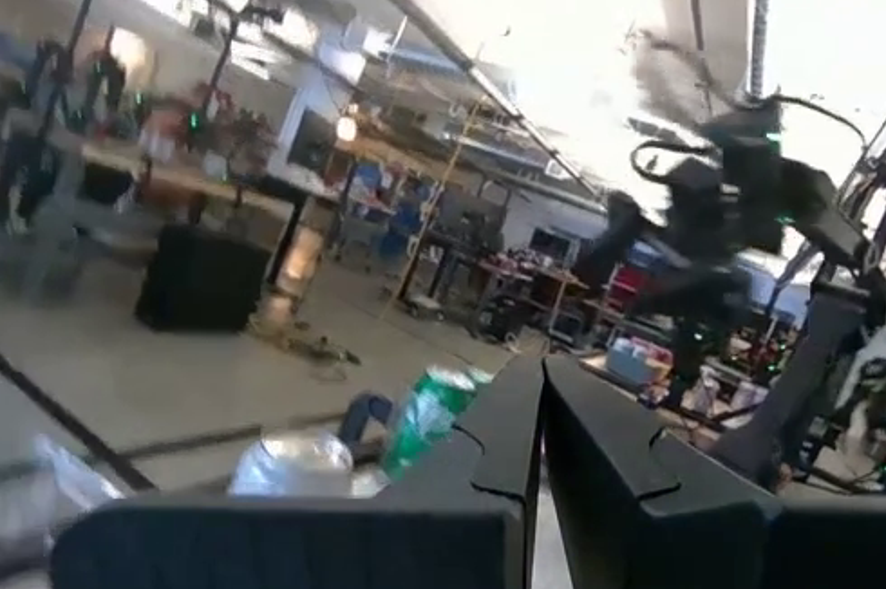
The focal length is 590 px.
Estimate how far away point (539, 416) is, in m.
0.08
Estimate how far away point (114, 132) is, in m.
3.36
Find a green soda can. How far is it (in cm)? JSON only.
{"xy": [442, 398], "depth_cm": 58.8}
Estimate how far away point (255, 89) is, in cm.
419.7
